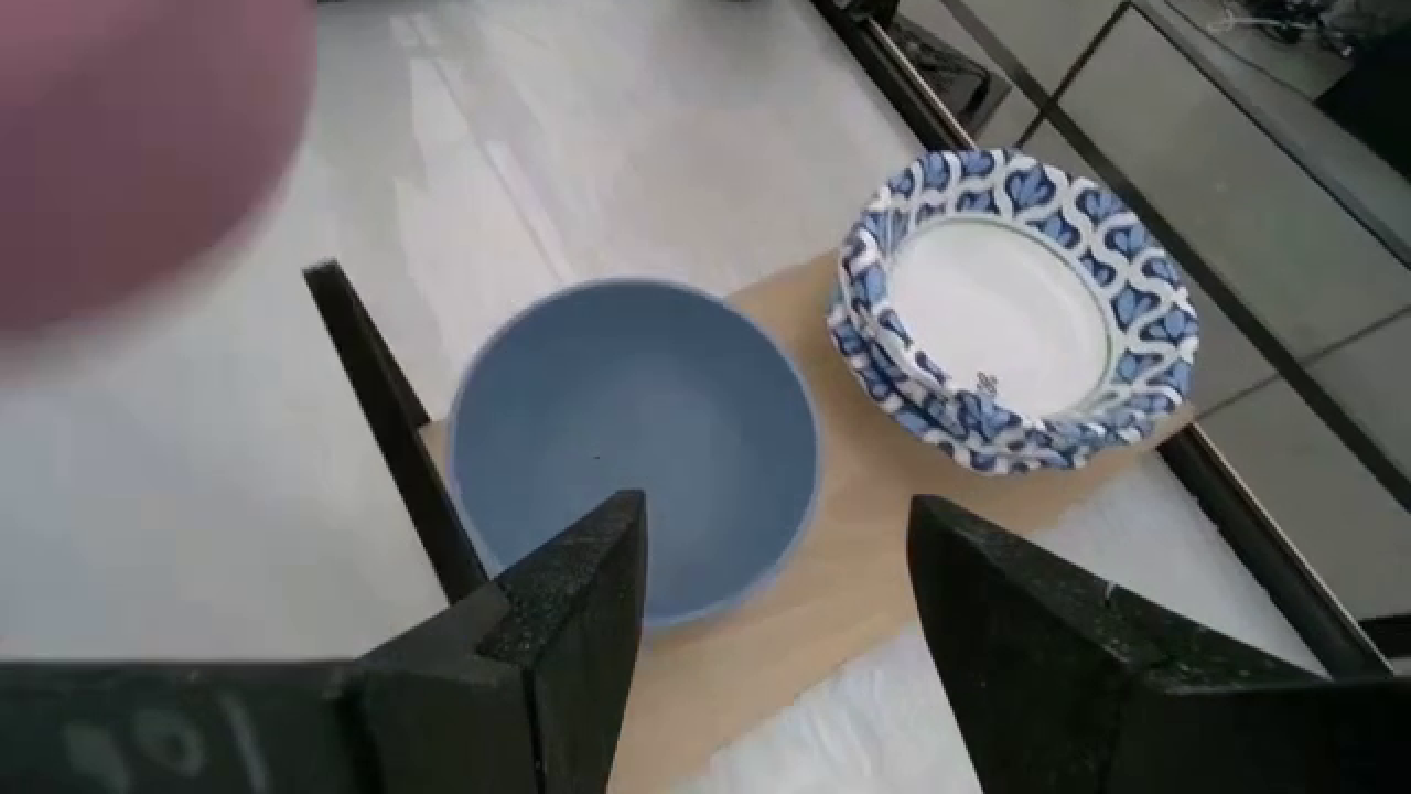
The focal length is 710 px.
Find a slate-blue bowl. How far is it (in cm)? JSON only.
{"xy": [629, 393], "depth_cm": 32.4}
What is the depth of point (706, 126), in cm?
51.9
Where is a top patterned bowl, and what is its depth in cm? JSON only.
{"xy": [1017, 294], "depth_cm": 40.4}
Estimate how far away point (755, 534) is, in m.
0.283
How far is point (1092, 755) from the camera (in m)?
0.061
